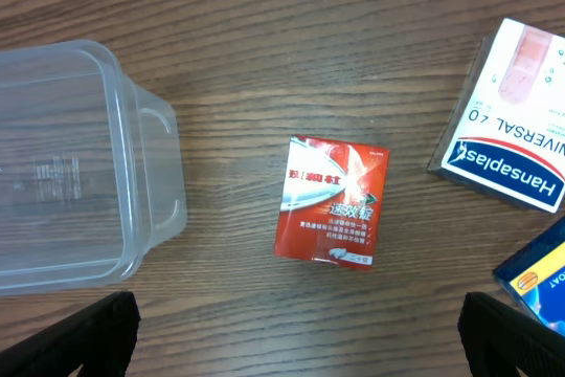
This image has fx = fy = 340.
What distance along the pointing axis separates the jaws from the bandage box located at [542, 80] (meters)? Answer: The bandage box located at [542, 80] lies ahead of the gripper tips, along the gripper axis, by 0.156 meters.
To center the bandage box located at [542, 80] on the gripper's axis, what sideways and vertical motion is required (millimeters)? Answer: To line the gripper up with the bandage box located at [542, 80] in its own frame, it should move 160 millimeters right and 44 millimeters up.
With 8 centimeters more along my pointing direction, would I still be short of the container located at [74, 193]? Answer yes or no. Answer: Yes.
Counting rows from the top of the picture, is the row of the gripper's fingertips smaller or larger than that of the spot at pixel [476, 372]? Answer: The row number is smaller for the gripper's fingertips.
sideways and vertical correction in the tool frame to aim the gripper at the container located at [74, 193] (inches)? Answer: The alignment correction needed for the container located at [74, 193] in the gripper frame is 7.5 inches left and 2.1 inches down.
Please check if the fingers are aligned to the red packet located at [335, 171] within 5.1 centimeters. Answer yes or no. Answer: Yes.
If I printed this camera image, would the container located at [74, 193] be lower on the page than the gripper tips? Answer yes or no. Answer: No.
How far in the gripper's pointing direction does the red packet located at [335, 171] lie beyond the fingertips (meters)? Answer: The red packet located at [335, 171] lies ahead of the gripper tips, along the gripper axis, by 0.148 meters.
